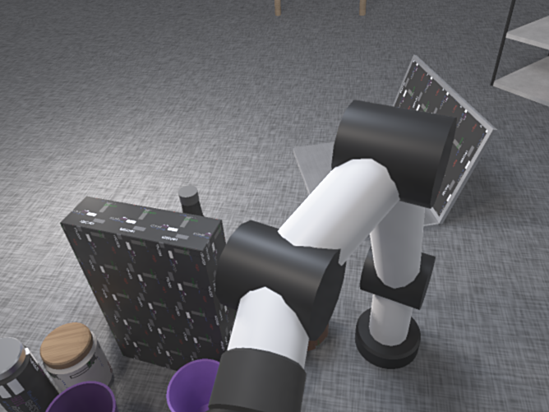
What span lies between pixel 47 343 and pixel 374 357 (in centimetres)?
48.1

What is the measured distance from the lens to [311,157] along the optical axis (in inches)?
45.19

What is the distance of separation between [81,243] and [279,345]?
362 mm

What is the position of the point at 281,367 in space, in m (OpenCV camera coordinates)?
(0.005, 0.109, 0.309)

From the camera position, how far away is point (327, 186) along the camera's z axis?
36.7 cm

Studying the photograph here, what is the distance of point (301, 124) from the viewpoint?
130.2 centimetres

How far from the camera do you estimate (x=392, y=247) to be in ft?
1.61

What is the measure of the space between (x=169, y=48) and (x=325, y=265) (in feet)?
5.60

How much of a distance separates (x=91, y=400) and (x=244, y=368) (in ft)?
1.37

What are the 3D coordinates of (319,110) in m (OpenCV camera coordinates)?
(0.134, -0.285, 1.361)

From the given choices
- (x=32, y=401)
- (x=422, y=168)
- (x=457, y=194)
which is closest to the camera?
(x=422, y=168)

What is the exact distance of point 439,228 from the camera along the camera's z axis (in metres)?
0.94

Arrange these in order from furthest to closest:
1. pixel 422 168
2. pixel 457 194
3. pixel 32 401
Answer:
pixel 457 194 → pixel 32 401 → pixel 422 168

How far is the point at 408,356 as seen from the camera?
68.6 cm

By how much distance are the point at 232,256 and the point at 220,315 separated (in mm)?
264

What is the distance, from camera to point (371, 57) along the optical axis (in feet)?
5.39

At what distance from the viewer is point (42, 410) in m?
0.65

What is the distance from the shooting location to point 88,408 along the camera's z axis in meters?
0.62

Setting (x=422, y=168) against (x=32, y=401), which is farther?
(x=32, y=401)

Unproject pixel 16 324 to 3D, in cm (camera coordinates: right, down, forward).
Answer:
(-46.1, 21.1, 81.3)

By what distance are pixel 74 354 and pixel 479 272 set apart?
2.281ft
